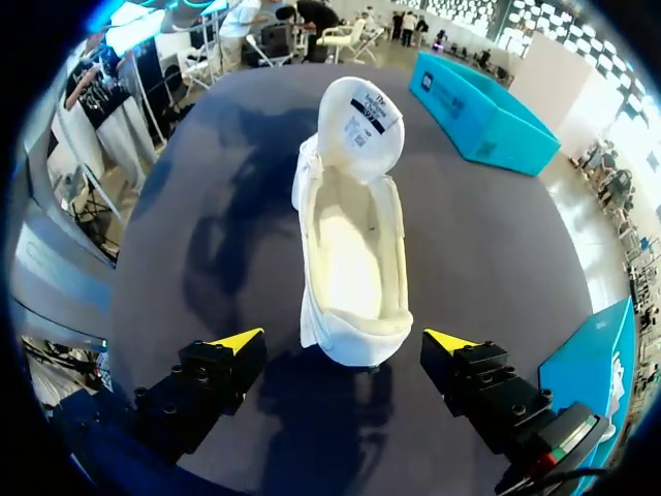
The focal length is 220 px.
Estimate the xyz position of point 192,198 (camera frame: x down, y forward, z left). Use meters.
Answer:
(-0.083, 0.262, 0.229)

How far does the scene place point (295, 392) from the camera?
7.09 inches

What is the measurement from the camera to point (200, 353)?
0.219ft

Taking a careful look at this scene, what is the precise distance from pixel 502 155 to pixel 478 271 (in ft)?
0.974

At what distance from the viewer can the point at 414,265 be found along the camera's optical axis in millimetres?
252

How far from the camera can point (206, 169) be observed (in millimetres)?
288

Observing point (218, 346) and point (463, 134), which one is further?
point (463, 134)

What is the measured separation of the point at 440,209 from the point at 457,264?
0.287 feet

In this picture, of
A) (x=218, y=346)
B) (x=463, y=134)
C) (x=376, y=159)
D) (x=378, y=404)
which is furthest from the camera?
(x=463, y=134)

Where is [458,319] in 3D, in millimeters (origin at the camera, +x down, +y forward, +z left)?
(78, 226, -135)

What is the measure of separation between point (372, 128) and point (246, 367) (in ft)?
0.558

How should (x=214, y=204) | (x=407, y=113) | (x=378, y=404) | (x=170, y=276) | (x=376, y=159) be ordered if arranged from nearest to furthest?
1. (x=376, y=159)
2. (x=378, y=404)
3. (x=170, y=276)
4. (x=214, y=204)
5. (x=407, y=113)

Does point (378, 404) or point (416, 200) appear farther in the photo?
point (416, 200)

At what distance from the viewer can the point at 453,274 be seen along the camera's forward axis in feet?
0.825

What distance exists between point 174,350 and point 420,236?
0.339 m

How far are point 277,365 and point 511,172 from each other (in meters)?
0.595

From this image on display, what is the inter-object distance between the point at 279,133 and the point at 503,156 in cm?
46.6

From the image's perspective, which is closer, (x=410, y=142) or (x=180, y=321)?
(x=180, y=321)

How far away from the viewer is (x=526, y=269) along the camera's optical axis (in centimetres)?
26.9

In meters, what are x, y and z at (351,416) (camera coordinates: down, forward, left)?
(0.163, 0.174, -0.007)

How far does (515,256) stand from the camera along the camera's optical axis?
0.277 m

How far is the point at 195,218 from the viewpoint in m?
0.248

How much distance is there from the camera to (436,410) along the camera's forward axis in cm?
17.9
